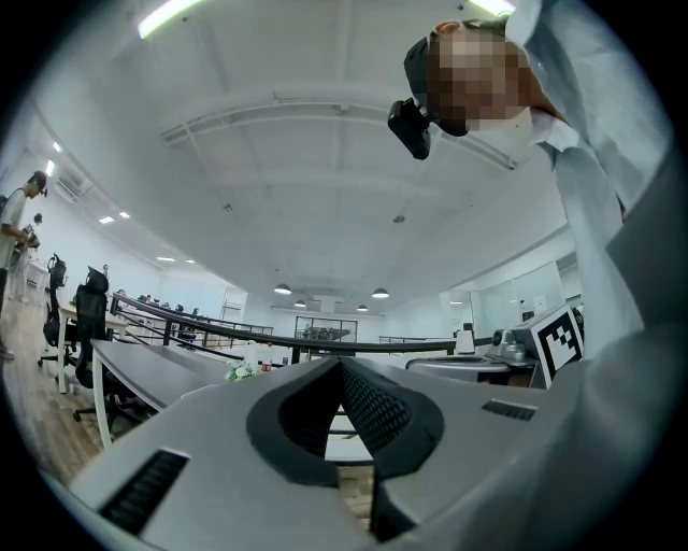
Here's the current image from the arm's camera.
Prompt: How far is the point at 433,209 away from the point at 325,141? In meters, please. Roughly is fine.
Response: The straight-line distance between the point at 433,209 and the point at 325,141 is 2.4 metres.

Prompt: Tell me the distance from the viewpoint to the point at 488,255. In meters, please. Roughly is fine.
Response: The point at 488,255 sits 2.4 metres from the camera.

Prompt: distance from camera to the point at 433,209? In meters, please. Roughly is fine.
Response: In camera coordinates, the point at 433,209 has a depth of 3.0 metres.

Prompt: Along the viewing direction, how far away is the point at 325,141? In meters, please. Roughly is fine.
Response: Relative to the camera, the point at 325,141 sits at a depth of 2.0 metres.

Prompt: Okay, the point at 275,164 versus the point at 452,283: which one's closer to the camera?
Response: Of the two, the point at 275,164 and the point at 452,283, the one nearest the camera is the point at 275,164.

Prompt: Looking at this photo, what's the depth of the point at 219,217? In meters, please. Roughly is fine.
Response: From the viewpoint of this photo, the point at 219,217 is 3.1 metres away.

